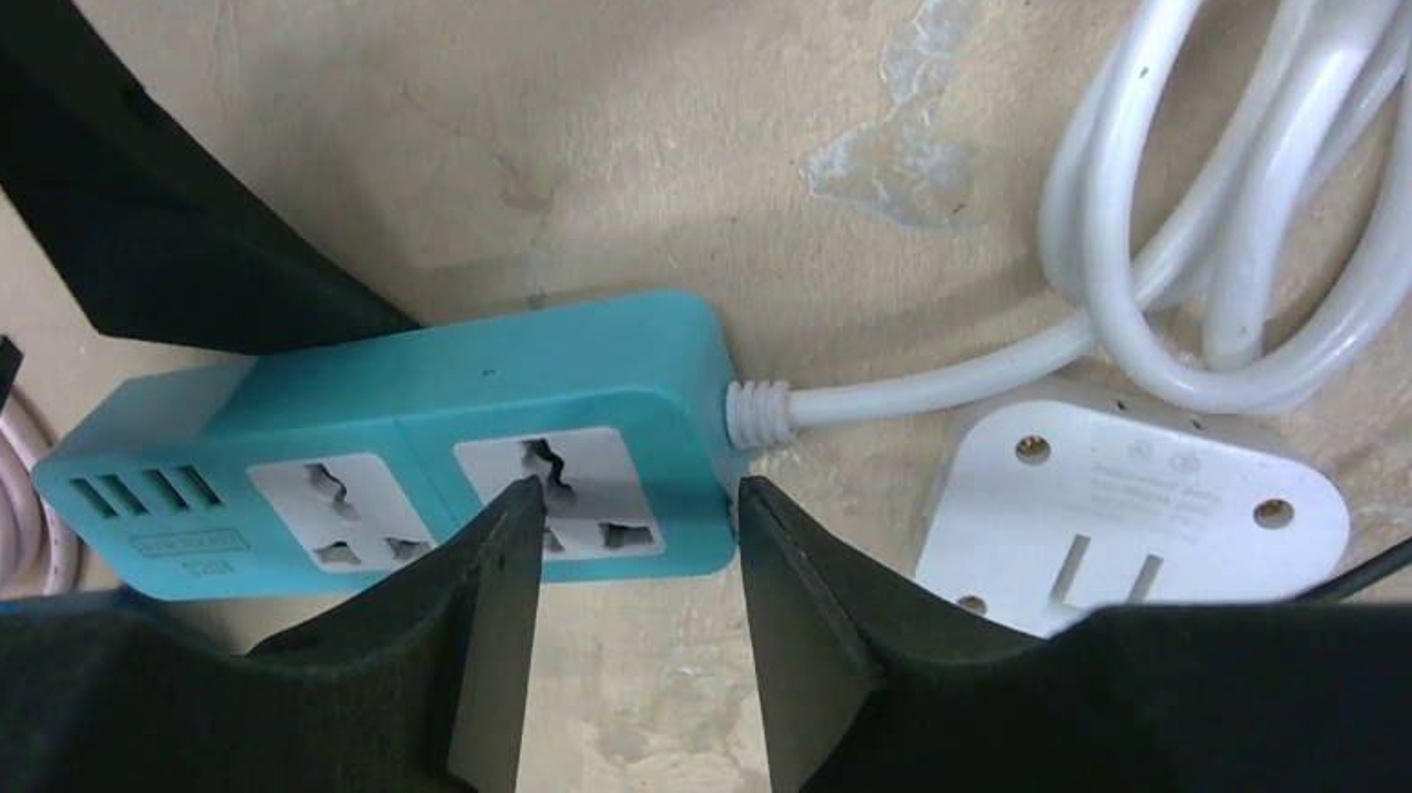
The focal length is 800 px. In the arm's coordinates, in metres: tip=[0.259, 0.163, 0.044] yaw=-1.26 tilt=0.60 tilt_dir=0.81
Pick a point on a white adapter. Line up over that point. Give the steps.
White adapter: pixel (1113, 500)
Going straight down, the gripper lands at: (643, 506)
Offset right in the image ≈ 0.082 m
Offset up in the image ≈ 0.004 m
Image right, in the arm's axes = (cos(yaw), sin(yaw)) = (cos(-1.26), sin(-1.26)) = (0.306, -0.952)
Image up, in the arm's axes = (-sin(yaw), cos(yaw)) = (0.952, 0.306)
Move = offset right × image right + offset up × image up = 0.082 × (0.306, -0.952) + 0.004 × (0.952, 0.306) = (0.029, -0.077) m
Target = tip + move = (0.259, 0.163) + (0.029, -0.077) = (0.288, 0.086) m
Length of the move = √(0.029² + (-0.077)²) = 0.082 m
Already lined up (within 0.02 m)? 0.082 ≥ 0.02, so no
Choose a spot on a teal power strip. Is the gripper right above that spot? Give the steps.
Teal power strip: pixel (270, 474)
Going straight down, the gripper lands at: (643, 506)
Offset right in the image ≈ -0.077 m
Offset up in the image ≈ 0.001 m
Image right, in the arm's axes = (cos(yaw), sin(yaw)) = (cos(-1.26), sin(-1.26)) = (0.306, -0.952)
Image up, in the arm's axes = (-sin(yaw), cos(yaw)) = (0.952, 0.306)
Move = offset right × image right + offset up × image up = -0.077 × (0.306, -0.952) + 0.001 × (0.952, 0.306) = (-0.023, 0.074) m
Target = tip + move = (0.259, 0.163) + (-0.023, 0.074) = (0.236, 0.237) m
Length of the move = √((-0.023)² + 0.074²) = 0.077 m
Lined up (within 0.02 m)? 0.077 ≥ 0.02, so no
